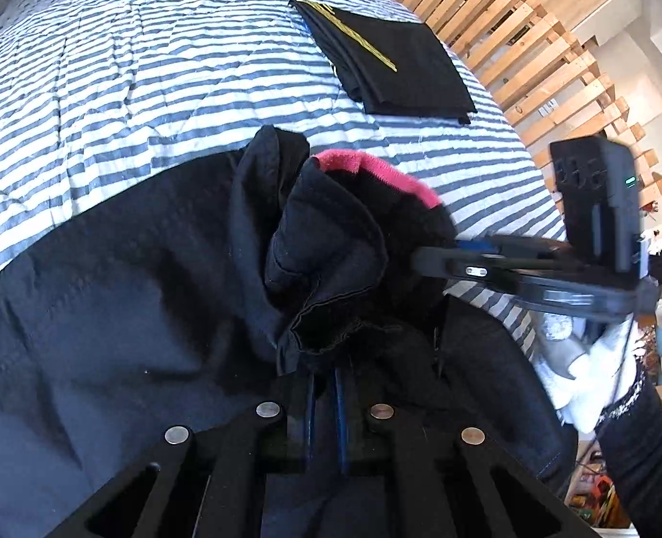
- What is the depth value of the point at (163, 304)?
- Around 0.157 meters.
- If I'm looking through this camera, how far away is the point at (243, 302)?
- Around 0.180 meters.
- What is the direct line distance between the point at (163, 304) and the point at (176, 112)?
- Around 0.169 meters.
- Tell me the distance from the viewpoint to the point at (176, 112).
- Around 0.206 meters.
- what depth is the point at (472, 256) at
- Around 0.153 meters.
